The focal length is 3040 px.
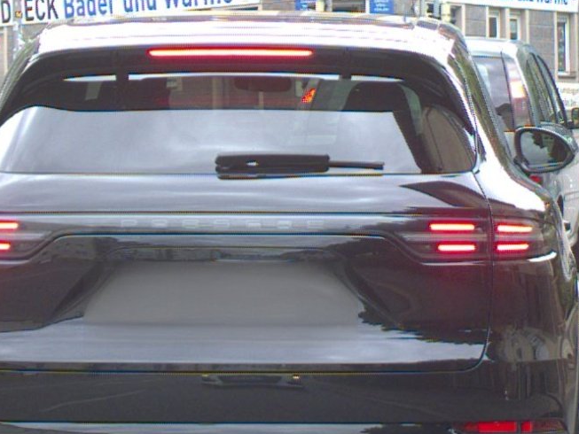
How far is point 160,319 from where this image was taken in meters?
7.79

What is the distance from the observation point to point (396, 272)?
26.3 feet

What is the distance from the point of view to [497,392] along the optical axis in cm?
779

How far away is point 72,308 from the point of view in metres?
7.90

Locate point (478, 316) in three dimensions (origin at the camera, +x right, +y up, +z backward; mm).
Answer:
(486, -253, -7823)

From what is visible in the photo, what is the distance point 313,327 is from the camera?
7.77m

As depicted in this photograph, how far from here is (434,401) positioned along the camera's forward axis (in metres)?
7.83

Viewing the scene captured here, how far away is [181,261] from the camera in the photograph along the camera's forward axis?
7.72 m

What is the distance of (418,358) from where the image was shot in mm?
7985

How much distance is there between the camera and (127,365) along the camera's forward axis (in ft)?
25.6
